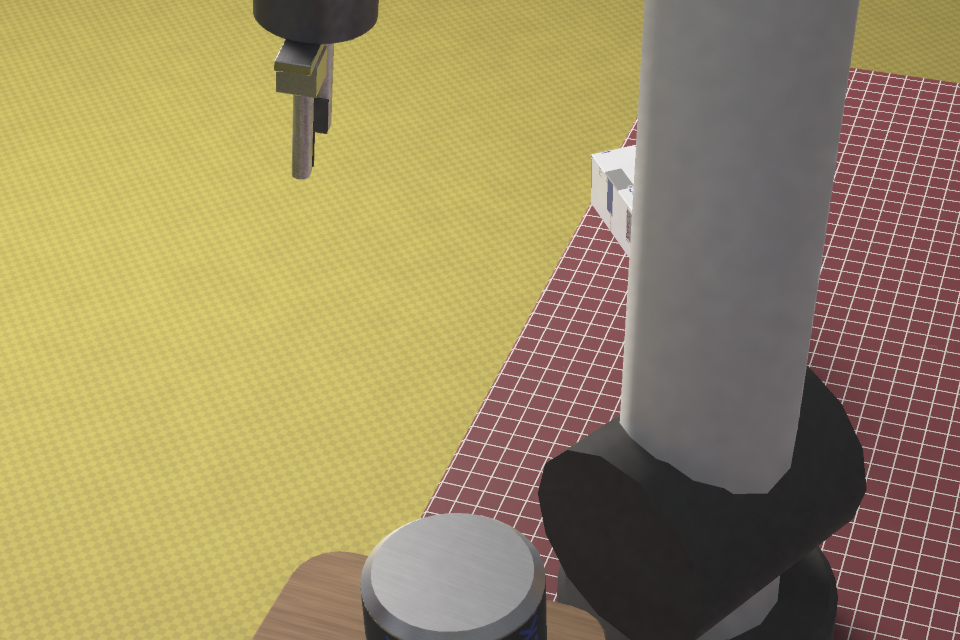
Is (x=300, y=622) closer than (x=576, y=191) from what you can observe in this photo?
Yes

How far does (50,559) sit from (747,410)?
5.491 feet

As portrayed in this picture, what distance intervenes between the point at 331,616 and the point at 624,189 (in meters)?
0.442

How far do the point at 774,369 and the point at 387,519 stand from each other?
159.9 centimetres

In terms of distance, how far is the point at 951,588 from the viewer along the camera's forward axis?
92.2cm

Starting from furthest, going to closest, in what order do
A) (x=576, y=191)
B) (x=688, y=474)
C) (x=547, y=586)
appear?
(x=576, y=191) → (x=547, y=586) → (x=688, y=474)

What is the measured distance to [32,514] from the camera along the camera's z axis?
2346mm

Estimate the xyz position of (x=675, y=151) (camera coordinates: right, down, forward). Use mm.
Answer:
(75, -64, 691)

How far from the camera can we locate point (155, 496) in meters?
2.365

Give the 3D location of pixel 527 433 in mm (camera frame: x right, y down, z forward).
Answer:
(27, 64, 1026)

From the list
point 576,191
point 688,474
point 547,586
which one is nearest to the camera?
point 688,474

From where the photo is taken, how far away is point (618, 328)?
3.605 feet

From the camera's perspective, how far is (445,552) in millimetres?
649

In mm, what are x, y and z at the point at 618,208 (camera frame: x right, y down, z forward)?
(88, -71, 1152)

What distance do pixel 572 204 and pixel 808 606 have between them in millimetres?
2017

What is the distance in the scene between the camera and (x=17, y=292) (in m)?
2.727

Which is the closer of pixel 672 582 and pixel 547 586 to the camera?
pixel 672 582

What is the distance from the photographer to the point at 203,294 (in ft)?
8.881

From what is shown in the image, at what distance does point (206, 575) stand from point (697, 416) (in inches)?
61.82

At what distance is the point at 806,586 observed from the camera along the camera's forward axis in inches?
34.61

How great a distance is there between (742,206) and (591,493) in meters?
0.178

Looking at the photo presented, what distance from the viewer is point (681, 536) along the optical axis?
77.6 cm

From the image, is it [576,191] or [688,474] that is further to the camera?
[576,191]
